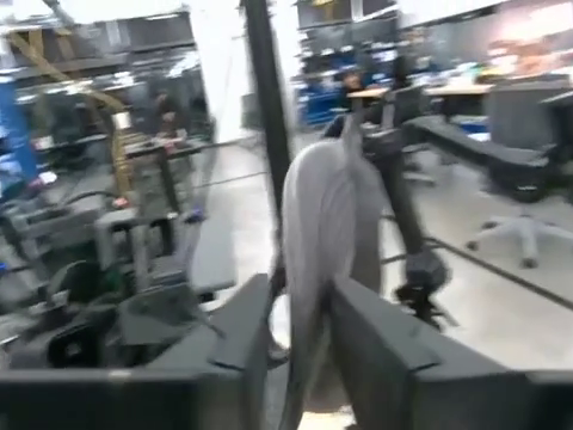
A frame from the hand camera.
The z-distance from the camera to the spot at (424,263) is 73.7 centimeters.
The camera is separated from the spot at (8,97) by 122.2 centimeters.
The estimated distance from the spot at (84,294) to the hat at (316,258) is 25.6 centimeters.
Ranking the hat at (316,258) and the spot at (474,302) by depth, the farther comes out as the spot at (474,302).
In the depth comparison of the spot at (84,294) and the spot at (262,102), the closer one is the spot at (84,294).
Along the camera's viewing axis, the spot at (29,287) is 89.7 centimeters out.
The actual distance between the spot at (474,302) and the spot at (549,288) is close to 48.4 centimeters.
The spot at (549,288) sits 251.7 centimeters from the camera.
